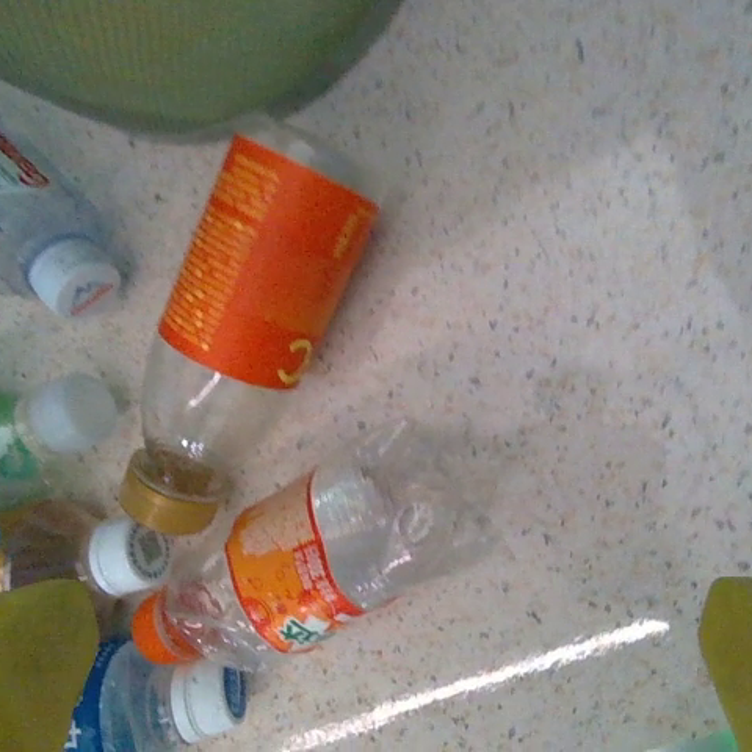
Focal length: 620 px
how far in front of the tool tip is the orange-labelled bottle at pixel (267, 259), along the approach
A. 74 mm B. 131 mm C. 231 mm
B
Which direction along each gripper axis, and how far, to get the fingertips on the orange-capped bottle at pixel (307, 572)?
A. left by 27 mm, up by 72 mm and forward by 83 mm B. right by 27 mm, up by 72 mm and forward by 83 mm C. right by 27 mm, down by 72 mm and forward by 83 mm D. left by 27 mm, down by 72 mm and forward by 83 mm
D
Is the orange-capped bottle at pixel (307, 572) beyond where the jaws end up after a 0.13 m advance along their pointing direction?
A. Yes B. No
B
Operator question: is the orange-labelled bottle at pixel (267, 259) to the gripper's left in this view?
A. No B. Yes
B
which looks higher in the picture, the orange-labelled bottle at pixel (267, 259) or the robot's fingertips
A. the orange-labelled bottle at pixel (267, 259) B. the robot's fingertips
A
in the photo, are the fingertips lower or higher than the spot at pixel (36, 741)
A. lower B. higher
B
